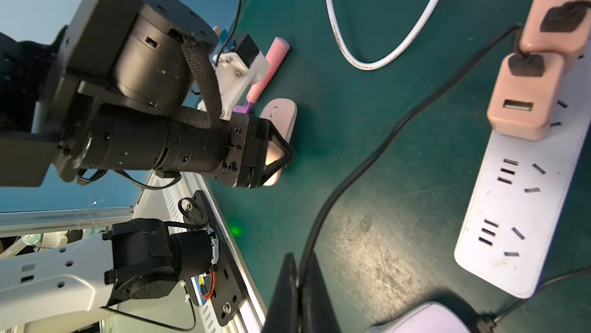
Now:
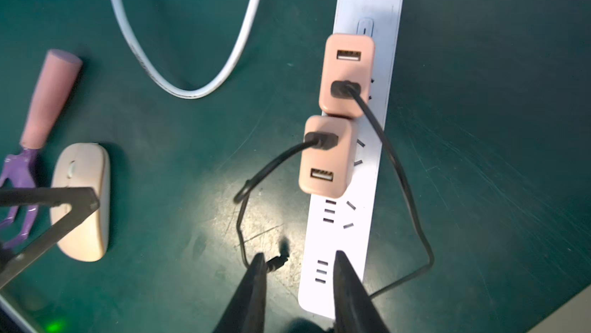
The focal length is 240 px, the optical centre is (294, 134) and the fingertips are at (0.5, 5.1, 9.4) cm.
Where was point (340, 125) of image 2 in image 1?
[549, 56]
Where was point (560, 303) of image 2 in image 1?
out of view
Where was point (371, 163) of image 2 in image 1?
[575, 127]
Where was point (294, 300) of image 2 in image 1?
[442, 266]
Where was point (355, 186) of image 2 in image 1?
[551, 149]
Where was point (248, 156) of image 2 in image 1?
[412, 121]
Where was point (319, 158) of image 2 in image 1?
[517, 87]
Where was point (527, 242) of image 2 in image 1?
out of view
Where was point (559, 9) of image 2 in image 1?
out of view
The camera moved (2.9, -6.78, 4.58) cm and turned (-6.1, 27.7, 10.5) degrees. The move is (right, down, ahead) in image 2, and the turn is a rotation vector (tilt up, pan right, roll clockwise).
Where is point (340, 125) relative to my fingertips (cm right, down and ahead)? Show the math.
In image 1: (549, 56)
Lens distortion: small
Without the rotation = (549, 56) rotated by (6.1, -27.7, -10.5) degrees = (368, 26)
Shift in y = 26 - 125 = -99 px
Pixels from centre = 26 - 134 = -108 px
Depth = (focal length * move down - pixels from centre * move ahead) / shift = (240 * (-6.78) - (-108) * 4.58) / (-99) = (-1627.2 - (-494.64)) / (-99) = -1132.56 / (-99) = 11.4 cm
Right of the camera = (x - centre x) * depth / focal length = (340 - 294) * 11.4 / 240 = 2.2 cm
Down from the camera = (y - centre y) * depth / focal length = (125 - 134) * 11.4 / 240 = -0.4 cm
From the fingertips = (right, down, depth) - fingertips = (2.2, -0.4, 11.4) - (0.5, 5.1, 9.4) = (1.7, -5.5, 2.0) cm
Between the fingers? no
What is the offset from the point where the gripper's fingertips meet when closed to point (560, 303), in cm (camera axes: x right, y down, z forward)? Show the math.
In image 1: out of view, so can't triangulate
Depth ≈ 16.9 cm
Right of the camera ≈ 18.7 cm
Down from the camera ≈ 11.2 cm
From the fingertips = (right, down, depth) - fingertips = (18.7, 11.2, 16.9) - (0.5, 5.1, 9.4) = (18.2, 6.1, 7.5) cm
Between the fingers? no
